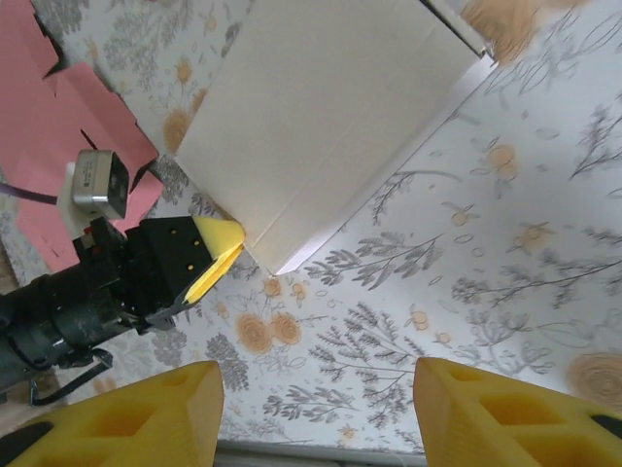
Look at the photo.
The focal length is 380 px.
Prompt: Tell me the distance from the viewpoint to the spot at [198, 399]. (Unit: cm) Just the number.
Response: 7.7

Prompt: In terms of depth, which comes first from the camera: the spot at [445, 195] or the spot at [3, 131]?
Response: spot at [445, 195]

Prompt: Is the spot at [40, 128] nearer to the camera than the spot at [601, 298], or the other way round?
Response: spot at [601, 298]

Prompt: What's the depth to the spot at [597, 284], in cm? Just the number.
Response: 20.0

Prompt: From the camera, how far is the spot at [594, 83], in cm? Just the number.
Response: 18.2

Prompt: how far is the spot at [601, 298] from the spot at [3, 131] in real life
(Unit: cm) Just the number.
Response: 64.0

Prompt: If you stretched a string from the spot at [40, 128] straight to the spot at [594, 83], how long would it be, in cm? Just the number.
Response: 50.4

